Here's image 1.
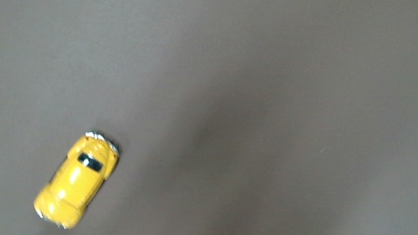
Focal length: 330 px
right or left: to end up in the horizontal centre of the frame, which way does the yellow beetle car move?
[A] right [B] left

A

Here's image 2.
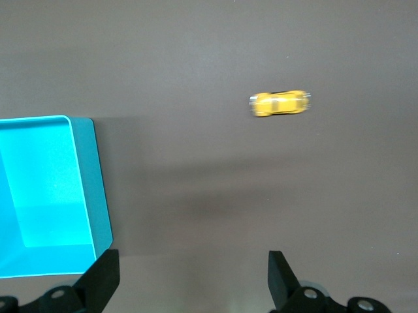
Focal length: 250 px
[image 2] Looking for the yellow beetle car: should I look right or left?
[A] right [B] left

A

